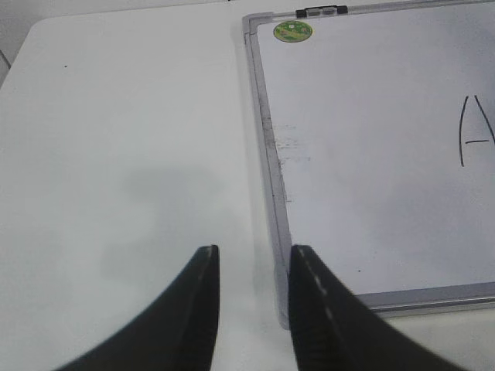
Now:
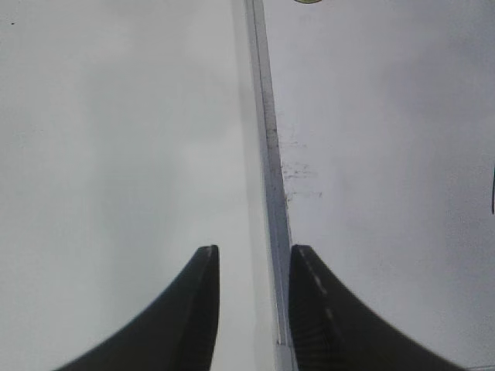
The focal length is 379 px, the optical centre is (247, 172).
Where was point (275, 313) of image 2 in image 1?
[272, 246]
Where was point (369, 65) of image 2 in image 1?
[344, 75]
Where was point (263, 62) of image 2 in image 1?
[259, 78]
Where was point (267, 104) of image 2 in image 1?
[263, 102]
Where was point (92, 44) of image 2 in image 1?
[126, 73]
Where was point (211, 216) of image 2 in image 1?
[215, 177]
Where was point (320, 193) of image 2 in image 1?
[309, 158]
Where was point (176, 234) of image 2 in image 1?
[185, 191]
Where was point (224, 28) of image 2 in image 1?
[229, 60]
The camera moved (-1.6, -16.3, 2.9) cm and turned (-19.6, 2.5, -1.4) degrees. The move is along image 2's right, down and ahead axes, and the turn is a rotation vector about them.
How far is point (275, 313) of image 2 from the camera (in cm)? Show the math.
Same point in image 1: (272, 246)
Lens distortion: small
Without the rotation = (272, 246) rotated by (19.6, -2.5, 1.4) degrees = (255, 115)
Disparity in y = 115 − 313 = -198 px
Pixels from centre = 115 − 172 = -57 px
Depth = (focal length × move down − pixels from centre × move ahead) / disparity = (379 × (-16.3) − (-57) × 2.9) / (-198) = (-6177.7 − (-165.3)) / (-198) = -6012.4 / (-198) = 30.4 cm
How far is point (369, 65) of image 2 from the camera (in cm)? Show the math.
Same point in image 1: (344, 75)
Lens distortion: small
Without the rotation = (344, 75) rotated by (19.6, -2.5, 1.4) degrees = (345, -78)
Disparity in y = -78 − 65 = -143 px
Pixels from centre = -78 − 172 = -250 px
Depth = (focal length × move down − pixels from centre × move ahead) / disparity = (379 × (-16.3) − (-250) × 2.9) / (-143) = (-6177.7 − (-725)) / (-143) = -5452.7 / (-143) = 38.1 cm
